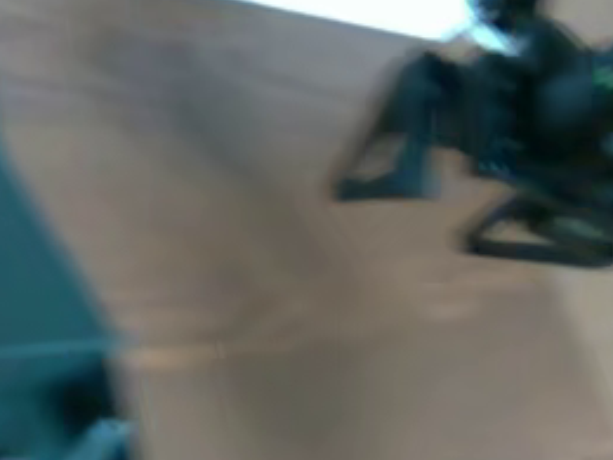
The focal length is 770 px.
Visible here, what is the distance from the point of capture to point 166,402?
1.641 ft

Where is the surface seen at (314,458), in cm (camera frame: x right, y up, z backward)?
(0.4, -16.9, -57.3)

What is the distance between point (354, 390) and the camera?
0.637 metres

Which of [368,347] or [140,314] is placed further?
[368,347]

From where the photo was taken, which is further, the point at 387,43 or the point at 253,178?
the point at 387,43

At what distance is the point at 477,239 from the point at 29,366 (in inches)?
9.87

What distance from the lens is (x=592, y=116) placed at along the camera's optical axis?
331 mm

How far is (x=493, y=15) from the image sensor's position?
0.400 metres

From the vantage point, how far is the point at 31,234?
0.420 meters

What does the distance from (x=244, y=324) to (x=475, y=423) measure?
265mm

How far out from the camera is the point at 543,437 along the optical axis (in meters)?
0.796

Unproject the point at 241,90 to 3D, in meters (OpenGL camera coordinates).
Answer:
(-0.062, 0.128, -0.715)

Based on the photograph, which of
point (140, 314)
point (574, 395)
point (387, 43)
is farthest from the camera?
point (387, 43)

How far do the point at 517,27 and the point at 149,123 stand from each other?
0.309 metres

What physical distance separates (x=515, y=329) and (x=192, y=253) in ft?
1.364

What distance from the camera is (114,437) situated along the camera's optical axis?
1.217ft

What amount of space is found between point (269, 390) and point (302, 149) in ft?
0.839

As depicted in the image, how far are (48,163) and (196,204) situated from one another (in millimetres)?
131

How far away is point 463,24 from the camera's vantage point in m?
1.040

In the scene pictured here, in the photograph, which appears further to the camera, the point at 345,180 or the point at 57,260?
the point at 57,260

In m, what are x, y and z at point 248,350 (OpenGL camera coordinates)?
(-0.045, -0.090, -0.576)

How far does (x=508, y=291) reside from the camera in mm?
880

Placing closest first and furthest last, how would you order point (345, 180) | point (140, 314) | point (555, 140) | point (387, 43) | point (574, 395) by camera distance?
point (555, 140)
point (345, 180)
point (140, 314)
point (574, 395)
point (387, 43)
